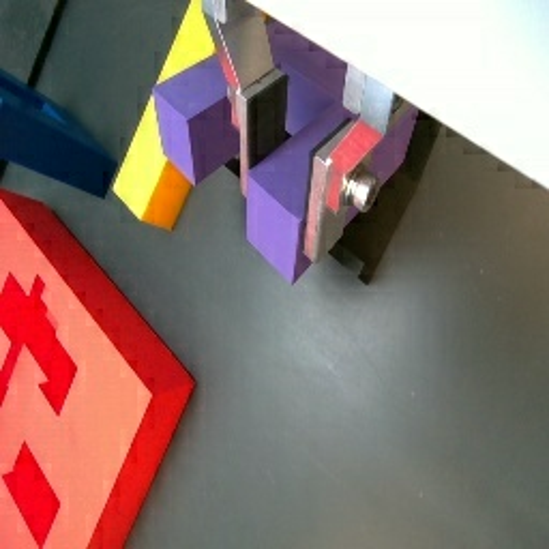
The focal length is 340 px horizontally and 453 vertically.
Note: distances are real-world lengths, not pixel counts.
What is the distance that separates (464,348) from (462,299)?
0.87 inches

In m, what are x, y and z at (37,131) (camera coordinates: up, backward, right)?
(0.082, -0.250, -0.173)

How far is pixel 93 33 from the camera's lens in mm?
343

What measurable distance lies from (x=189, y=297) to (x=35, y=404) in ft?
0.439

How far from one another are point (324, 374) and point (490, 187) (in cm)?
13.4

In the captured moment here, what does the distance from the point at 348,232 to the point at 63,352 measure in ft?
0.865

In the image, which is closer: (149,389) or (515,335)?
(515,335)

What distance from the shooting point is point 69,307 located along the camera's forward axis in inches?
9.91

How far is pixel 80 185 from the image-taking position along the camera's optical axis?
0.295 metres

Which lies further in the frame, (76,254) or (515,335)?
(76,254)

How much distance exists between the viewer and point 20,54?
0.358 m

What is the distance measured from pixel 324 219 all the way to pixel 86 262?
25.3cm

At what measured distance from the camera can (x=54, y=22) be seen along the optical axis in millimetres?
369

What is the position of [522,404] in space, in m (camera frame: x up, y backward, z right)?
(-0.054, -0.187, 0.143)

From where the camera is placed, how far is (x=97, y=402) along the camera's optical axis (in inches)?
9.28

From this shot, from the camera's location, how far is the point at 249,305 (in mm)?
255

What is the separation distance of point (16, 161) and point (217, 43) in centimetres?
20.3

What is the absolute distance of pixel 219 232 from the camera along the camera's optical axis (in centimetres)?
26.9

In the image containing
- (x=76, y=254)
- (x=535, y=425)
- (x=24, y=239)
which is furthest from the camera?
(x=76, y=254)

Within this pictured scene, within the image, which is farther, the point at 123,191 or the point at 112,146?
the point at 112,146

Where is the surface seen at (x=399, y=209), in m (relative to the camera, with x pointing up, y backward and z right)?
(0.032, -0.212, 0.084)

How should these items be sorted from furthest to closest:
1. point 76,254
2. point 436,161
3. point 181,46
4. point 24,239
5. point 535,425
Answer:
point 76,254, point 24,239, point 181,46, point 436,161, point 535,425

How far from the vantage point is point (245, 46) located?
5.19 inches
